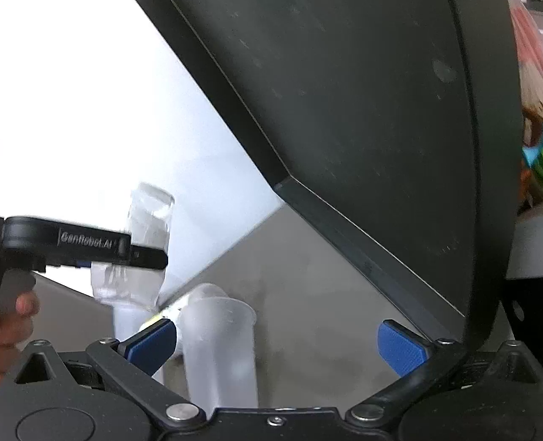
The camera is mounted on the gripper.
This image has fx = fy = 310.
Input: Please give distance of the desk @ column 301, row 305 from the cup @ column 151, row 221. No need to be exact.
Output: roughly 174 millimeters
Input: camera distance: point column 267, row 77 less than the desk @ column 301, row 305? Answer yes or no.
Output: yes
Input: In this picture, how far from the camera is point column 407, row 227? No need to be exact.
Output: The camera is 220 millimeters from point column 407, row 227.
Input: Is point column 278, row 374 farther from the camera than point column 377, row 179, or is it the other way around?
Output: Point column 278, row 374, by depth.
